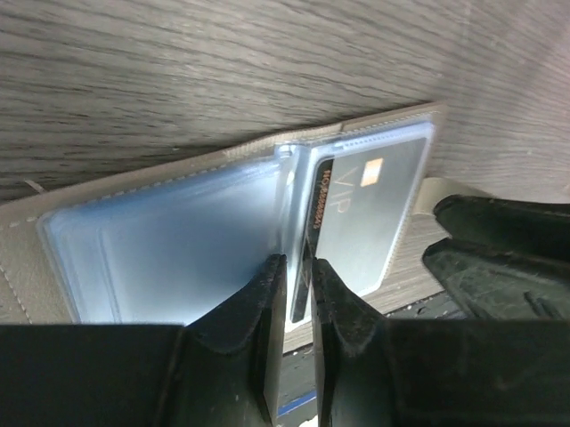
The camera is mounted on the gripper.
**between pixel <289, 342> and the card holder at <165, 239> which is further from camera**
pixel <289, 342>

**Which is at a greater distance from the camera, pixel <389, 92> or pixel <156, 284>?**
pixel <389, 92>

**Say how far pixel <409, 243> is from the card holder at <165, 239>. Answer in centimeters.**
15.5 cm

